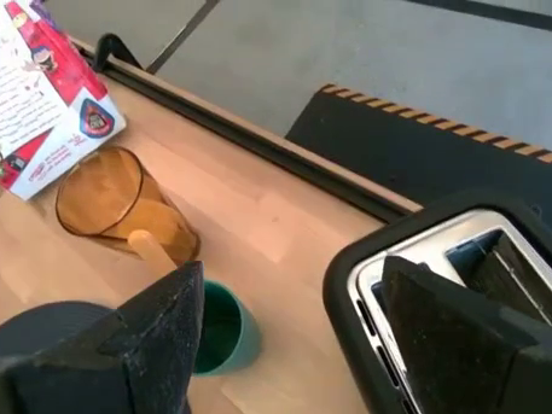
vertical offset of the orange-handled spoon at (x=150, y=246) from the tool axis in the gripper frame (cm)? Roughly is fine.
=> Move 7 cm down.
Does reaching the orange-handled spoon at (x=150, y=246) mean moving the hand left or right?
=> Going by the photo, left.
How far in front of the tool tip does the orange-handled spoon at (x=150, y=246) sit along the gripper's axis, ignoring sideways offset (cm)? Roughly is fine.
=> Still 18 cm.
